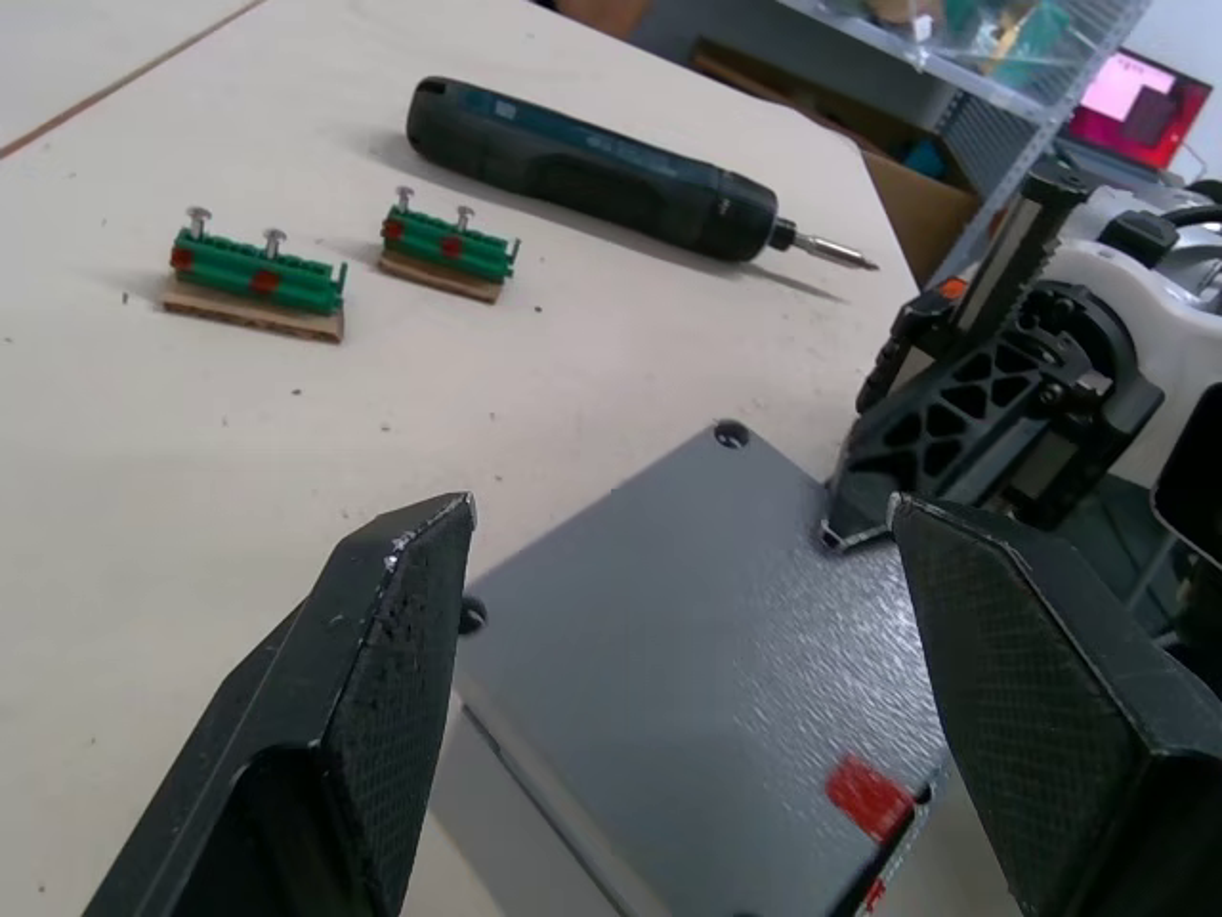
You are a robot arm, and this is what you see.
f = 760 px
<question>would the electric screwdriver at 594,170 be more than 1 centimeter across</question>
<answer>yes</answer>
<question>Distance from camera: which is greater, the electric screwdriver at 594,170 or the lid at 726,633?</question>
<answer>the electric screwdriver</answer>
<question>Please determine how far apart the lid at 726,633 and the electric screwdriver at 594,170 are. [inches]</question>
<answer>10.1 inches</answer>
